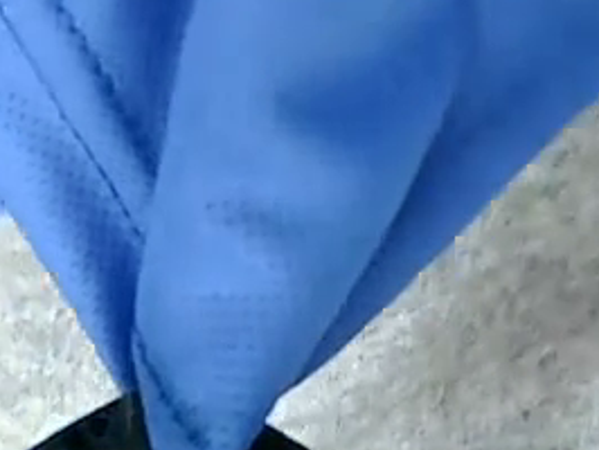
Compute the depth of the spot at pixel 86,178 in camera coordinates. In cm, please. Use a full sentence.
The spot at pixel 86,178 appears at a camera distance of 13.8 cm.
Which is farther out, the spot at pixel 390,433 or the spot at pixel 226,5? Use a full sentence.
Comparing the spot at pixel 390,433 with the spot at pixel 226,5, the object at greater depth is the spot at pixel 390,433.
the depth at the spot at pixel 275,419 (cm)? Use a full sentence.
From the lens, the spot at pixel 275,419 is about 21.9 cm away.
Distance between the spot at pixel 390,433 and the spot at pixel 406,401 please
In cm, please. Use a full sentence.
The real-world distance between the spot at pixel 390,433 and the spot at pixel 406,401 is approximately 1.0 cm.
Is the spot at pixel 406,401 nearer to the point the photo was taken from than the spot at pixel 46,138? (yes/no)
no
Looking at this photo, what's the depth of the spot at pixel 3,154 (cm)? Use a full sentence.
The camera sees the spot at pixel 3,154 at a depth of 13.7 cm.
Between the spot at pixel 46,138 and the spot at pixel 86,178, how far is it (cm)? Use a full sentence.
Taking depth into account, the spot at pixel 86,178 and the spot at pixel 46,138 are 0.8 cm apart.
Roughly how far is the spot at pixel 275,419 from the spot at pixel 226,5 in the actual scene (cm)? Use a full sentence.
A string stretched from the spot at pixel 275,419 to the spot at pixel 226,5 would measure 11.0 cm.
